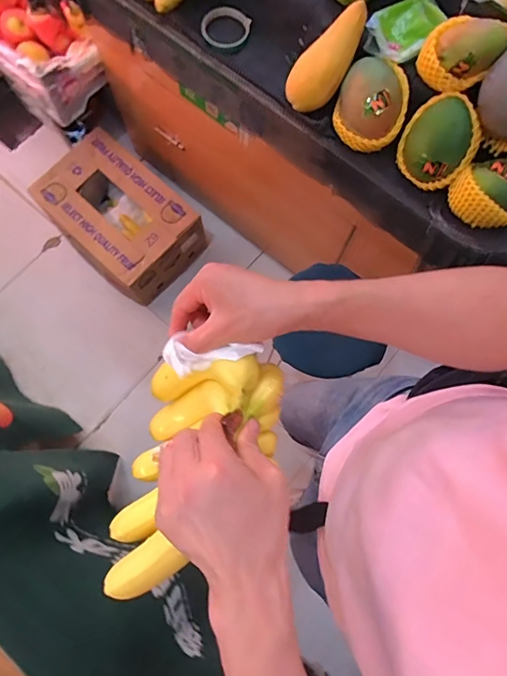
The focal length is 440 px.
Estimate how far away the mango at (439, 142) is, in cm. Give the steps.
Edges: (473, 106), (404, 177)
Actual span ≈ 15.6 cm
Span in pixels = √((473 − 404)² + (177 − 106)²) = 99 px
Distance = focal length × actual span / span in pixels = 440 × 15.6 / 99 = 69.3 cm
